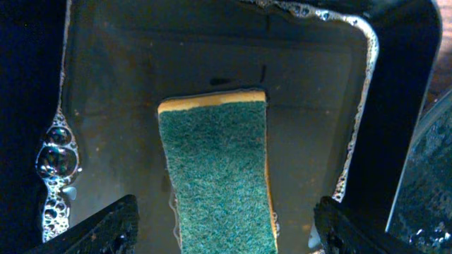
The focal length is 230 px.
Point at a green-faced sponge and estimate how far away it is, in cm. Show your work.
Location: (215, 169)
Opposite edges: (169, 177), (266, 171)
Apparent size = √((266 − 169)² + (177 − 171)²) = 97 px
True size ≈ 4.8 cm
Depth = focal length × true size / apparent size = 230 × 4.8 / 97 = 11.4 cm
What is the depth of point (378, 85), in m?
0.130
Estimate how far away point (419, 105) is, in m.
0.104
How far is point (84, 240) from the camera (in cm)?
6.7
